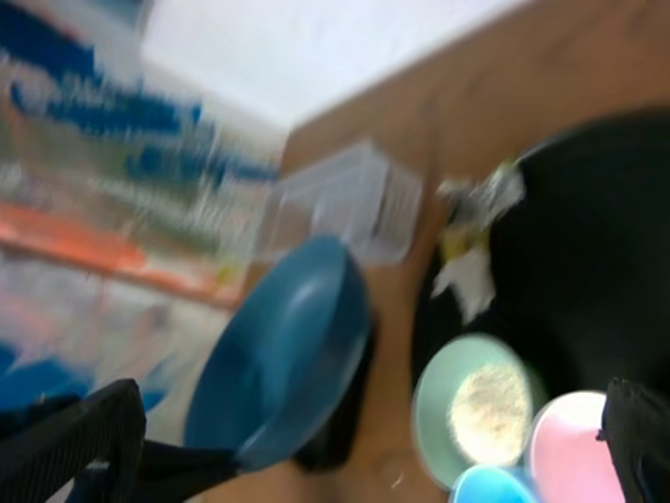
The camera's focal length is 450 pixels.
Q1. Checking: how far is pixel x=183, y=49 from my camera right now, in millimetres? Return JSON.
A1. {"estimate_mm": 915}

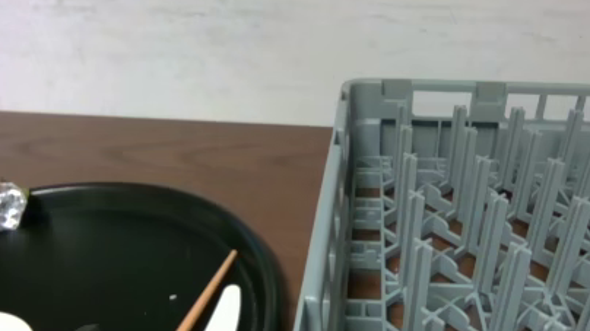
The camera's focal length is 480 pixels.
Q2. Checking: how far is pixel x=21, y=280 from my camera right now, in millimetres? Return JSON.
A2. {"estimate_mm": 381}

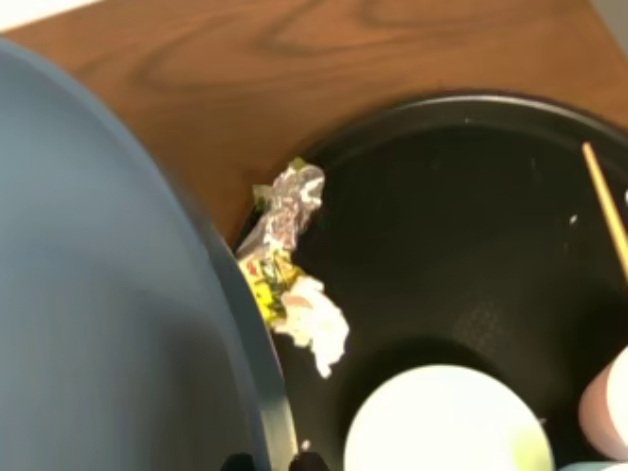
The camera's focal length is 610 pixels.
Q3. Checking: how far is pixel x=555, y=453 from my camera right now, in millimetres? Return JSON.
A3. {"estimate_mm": 397}

